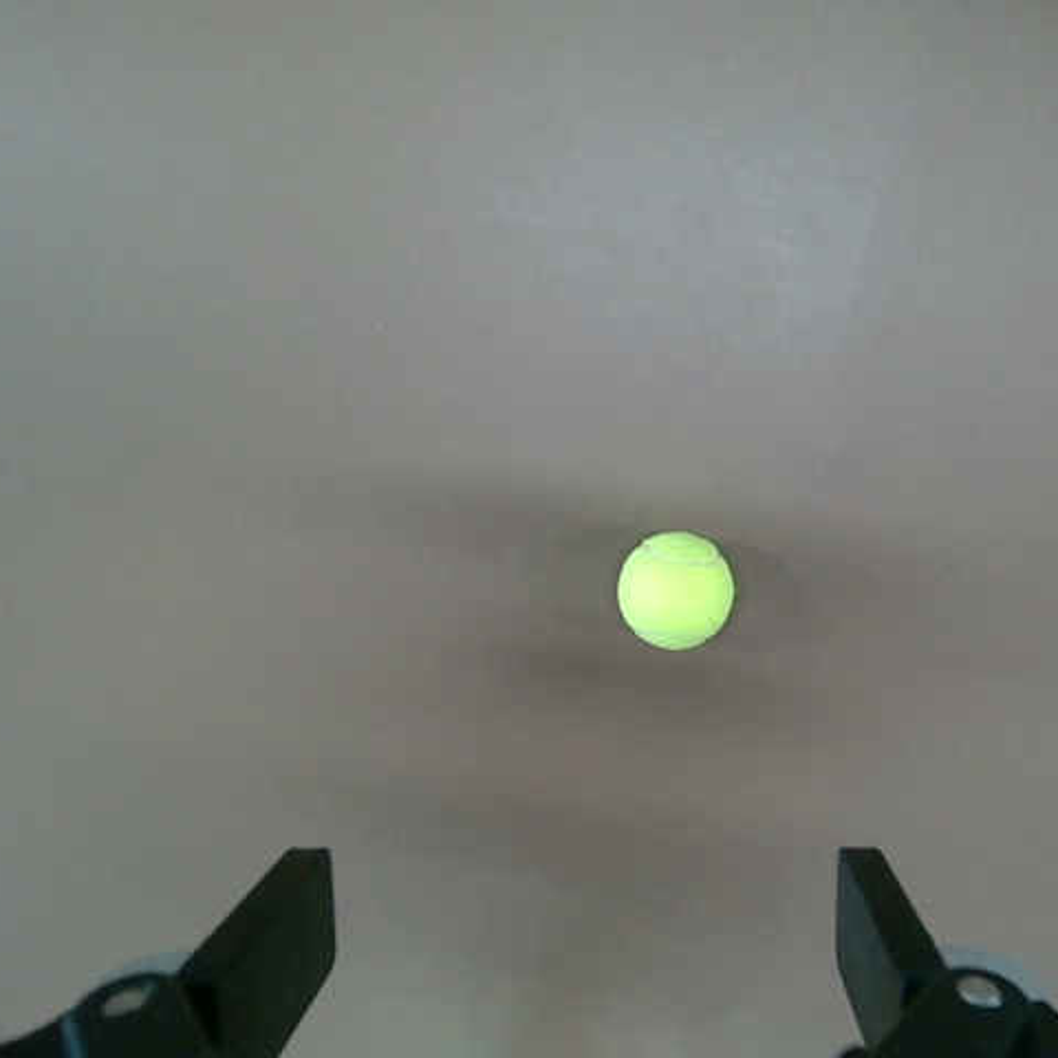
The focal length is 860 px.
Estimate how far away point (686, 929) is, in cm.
56.5
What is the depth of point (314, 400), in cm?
50.5
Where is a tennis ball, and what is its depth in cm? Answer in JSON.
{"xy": [675, 578], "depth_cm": 46.4}
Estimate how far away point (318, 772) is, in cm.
55.7
